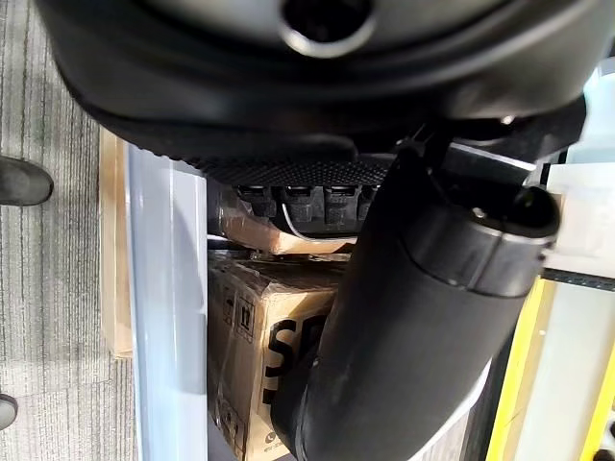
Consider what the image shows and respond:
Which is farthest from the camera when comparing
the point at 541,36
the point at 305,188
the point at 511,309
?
the point at 305,188

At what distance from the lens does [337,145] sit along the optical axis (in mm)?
60

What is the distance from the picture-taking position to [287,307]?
0.106m

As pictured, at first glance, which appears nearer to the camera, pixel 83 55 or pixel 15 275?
pixel 83 55

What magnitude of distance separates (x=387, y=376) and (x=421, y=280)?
26 mm

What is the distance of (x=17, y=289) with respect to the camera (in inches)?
18.77

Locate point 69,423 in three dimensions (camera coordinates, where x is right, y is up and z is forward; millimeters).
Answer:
(-477, -340, 546)

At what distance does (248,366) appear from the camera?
0.362ft

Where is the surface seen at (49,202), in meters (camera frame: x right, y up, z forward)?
(-0.455, 0.068, 0.486)

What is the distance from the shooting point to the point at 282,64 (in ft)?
0.146

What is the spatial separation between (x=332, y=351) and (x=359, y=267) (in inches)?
1.01

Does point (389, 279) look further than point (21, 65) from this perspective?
No

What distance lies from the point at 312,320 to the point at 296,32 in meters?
0.091

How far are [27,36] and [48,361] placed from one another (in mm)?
537

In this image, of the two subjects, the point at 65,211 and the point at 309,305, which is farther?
the point at 65,211

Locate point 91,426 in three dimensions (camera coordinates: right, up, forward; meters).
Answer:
(-0.452, -0.361, 0.570)

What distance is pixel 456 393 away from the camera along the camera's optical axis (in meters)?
0.069

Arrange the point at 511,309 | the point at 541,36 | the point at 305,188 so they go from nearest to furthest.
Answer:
1. the point at 541,36
2. the point at 511,309
3. the point at 305,188

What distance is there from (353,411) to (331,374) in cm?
1.1

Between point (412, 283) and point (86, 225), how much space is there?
0.639 meters

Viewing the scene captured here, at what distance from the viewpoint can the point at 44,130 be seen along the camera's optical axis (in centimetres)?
46.8

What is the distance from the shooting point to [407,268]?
6.1 cm

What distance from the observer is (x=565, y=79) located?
4.4 centimetres
